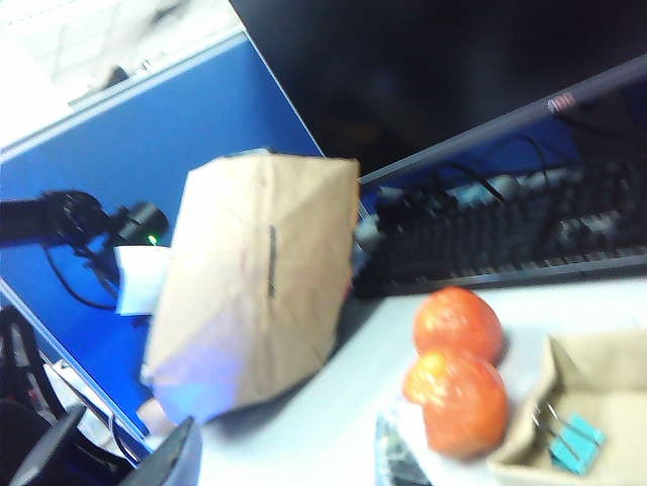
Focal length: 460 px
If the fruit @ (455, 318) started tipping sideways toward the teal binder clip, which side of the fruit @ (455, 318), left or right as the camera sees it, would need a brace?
right
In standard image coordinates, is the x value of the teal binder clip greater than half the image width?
yes
